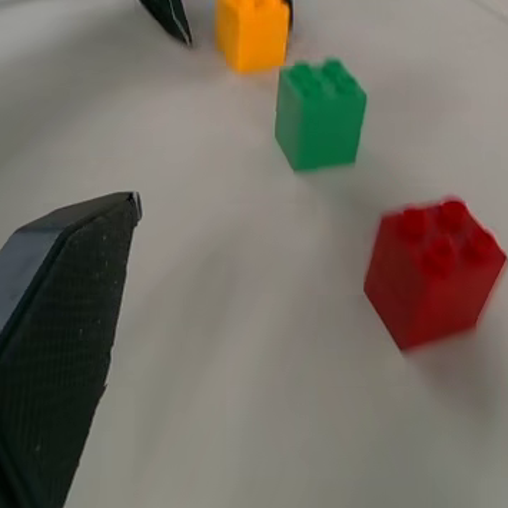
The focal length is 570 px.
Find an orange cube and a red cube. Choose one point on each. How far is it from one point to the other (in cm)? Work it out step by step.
Orange cube: pixel (254, 25), depth ≈ 31.7 cm
Red cube: pixel (434, 271), depth ≈ 18.1 cm
Offset across the image ≈ 13.6 cm
Depth offset = 31.7 - 18.1 = 13.6 cm
Total distance = sqrt(offset across the image^2 + depth offset^2) = sqrt(13.6^2 + 13.6^2) = 19.2 cm
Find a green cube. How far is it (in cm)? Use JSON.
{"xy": [321, 113], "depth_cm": 25.3}
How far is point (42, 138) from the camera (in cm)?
27.0
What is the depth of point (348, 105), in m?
0.256
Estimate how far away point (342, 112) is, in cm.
25.7
